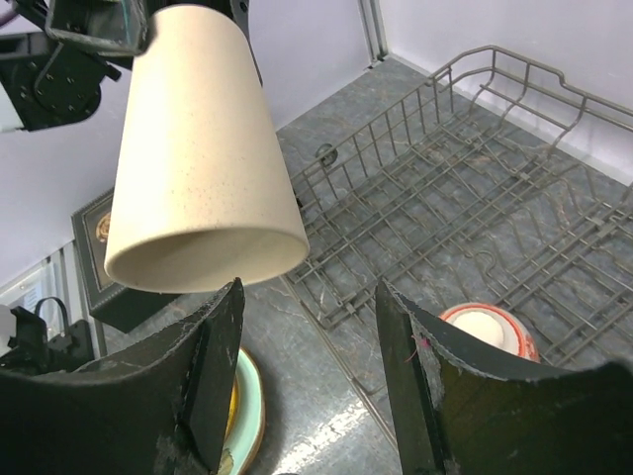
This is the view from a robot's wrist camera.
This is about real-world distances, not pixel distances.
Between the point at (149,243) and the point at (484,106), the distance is 23 inches.
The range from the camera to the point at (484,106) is 24 inches.
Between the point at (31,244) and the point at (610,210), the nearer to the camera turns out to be the point at (610,210).
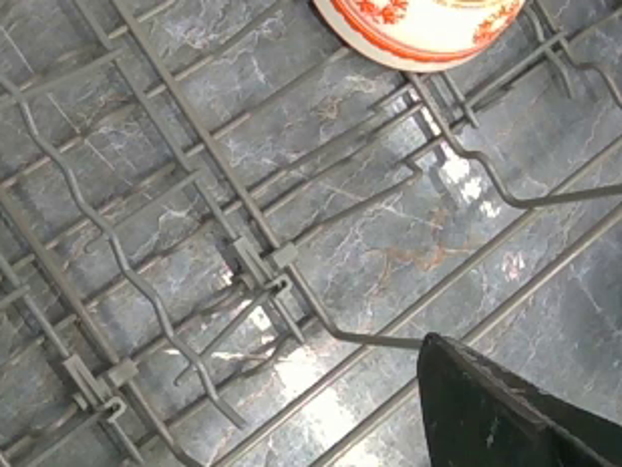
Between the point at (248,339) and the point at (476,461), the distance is 9 inches.
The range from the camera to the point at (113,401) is 12 inches.
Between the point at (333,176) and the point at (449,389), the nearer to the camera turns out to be the point at (449,389).
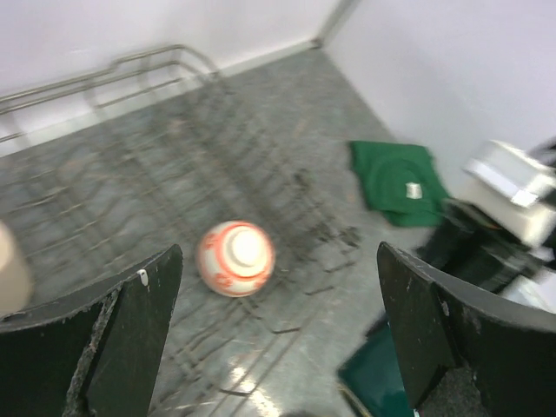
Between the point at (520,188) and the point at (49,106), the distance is 20 inches.
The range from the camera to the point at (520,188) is 8 inches.
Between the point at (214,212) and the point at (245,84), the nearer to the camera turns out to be the point at (214,212).
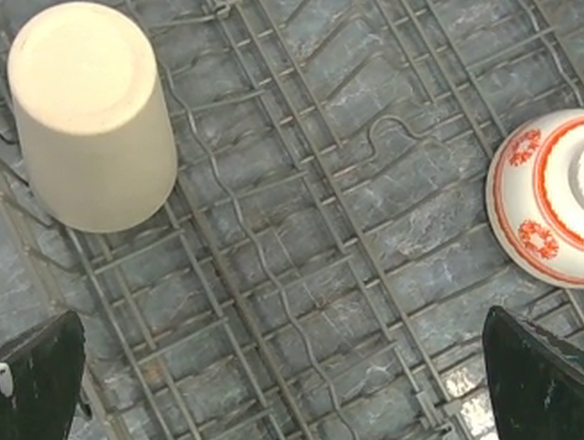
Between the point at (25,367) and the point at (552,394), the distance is 3 inches.
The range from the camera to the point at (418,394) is 16 inches.
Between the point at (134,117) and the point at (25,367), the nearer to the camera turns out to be the point at (25,367).
